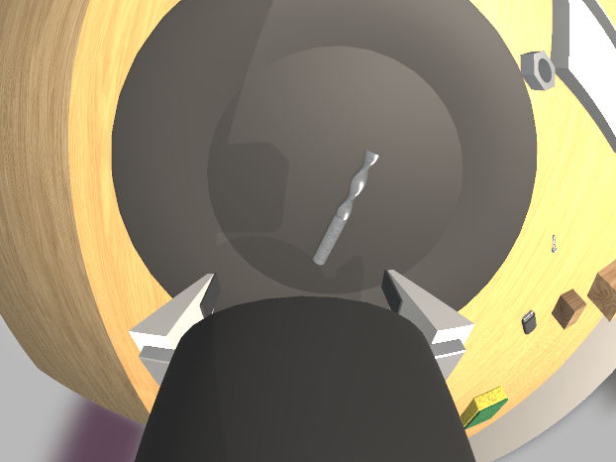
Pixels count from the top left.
| depth to point column 254, row 137 | 12.2 centimeters |
| larger camera distance the sponge at column 483, row 406 or the nut at column 527, row 78 | the sponge |
| range to the plug at column 529, row 322 | 20.3 centimeters |
| distance camera to point column 48, row 203 | 94.6 centimeters |
| which farther the cube at column 568, row 308 or the plate at column 299, row 122 | the cube |
